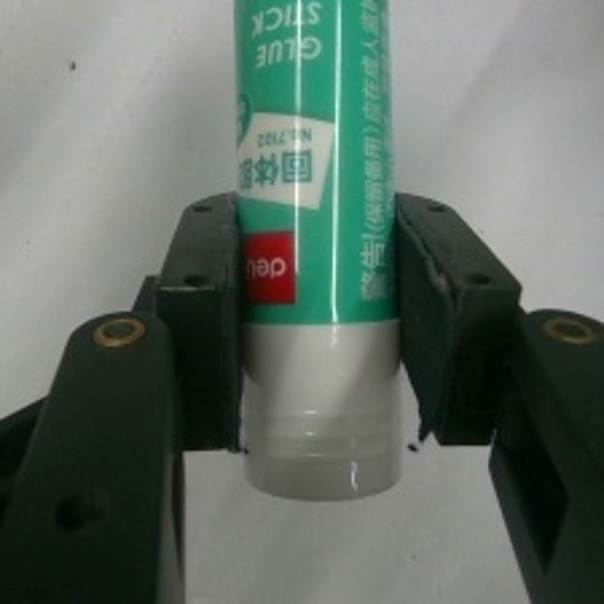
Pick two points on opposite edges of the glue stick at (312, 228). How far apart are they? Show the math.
Physical size ≈ 2.4 cm
Edge pixels: (243, 230), (391, 227)
Size in the image = √((391 − 243)² + (230 − 227)²) = 148 px
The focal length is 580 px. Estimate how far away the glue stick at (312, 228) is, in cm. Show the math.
Distance from the camera = focal length × physical size ÷ size in the image = 580 × 2.4 ÷ 148 = 9.4 cm
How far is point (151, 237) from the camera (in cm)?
14.4
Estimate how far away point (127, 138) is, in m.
0.15
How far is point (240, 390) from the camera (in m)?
0.09
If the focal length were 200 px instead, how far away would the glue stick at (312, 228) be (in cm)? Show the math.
Distance from the camera = focal length × physical size ÷ size in the image = 200 × 2.4 ÷ 148 = 3.2 cm
